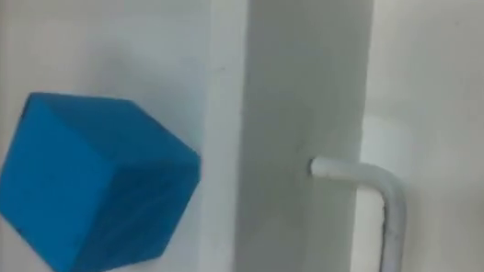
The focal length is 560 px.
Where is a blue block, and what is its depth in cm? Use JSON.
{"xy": [90, 187], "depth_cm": 18.8}
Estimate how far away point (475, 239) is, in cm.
17.4
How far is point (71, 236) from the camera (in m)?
0.19
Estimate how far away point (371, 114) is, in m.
0.20
